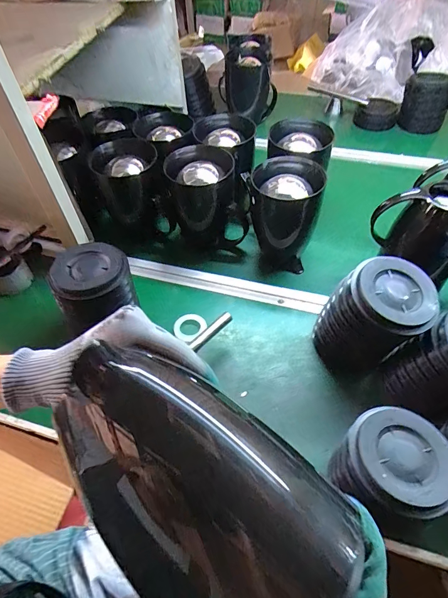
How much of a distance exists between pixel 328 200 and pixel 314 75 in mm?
1113

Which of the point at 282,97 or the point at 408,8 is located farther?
the point at 408,8

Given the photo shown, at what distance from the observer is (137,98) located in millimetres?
1059

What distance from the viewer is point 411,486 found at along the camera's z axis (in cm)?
39.8

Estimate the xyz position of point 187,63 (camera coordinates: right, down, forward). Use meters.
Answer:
(-0.101, -0.660, 1.009)

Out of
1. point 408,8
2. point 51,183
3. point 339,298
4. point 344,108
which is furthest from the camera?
point 408,8

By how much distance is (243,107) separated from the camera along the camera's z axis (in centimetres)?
100.8

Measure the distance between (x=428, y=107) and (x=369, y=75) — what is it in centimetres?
74.1

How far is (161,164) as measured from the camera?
0.670 meters

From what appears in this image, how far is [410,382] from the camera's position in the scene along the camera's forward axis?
0.563 meters

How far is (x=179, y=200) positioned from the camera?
29.66 inches

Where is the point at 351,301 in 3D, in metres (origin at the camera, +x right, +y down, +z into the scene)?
(0.190, 0.004, 0.536)

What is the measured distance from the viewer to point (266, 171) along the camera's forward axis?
656 mm

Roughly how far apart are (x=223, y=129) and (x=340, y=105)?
56.9 cm

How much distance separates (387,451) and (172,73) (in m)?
1.014

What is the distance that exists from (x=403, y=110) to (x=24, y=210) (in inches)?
41.64

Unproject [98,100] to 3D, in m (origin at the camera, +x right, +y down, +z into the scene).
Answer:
(-0.378, -0.594, 1.078)

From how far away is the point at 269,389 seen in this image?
0.583 metres

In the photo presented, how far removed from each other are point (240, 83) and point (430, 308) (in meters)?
0.823

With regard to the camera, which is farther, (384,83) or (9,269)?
(384,83)

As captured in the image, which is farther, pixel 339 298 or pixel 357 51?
pixel 357 51

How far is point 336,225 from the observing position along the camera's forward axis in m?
0.975

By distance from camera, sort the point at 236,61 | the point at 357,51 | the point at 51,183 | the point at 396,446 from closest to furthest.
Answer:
the point at 396,446 → the point at 51,183 → the point at 236,61 → the point at 357,51
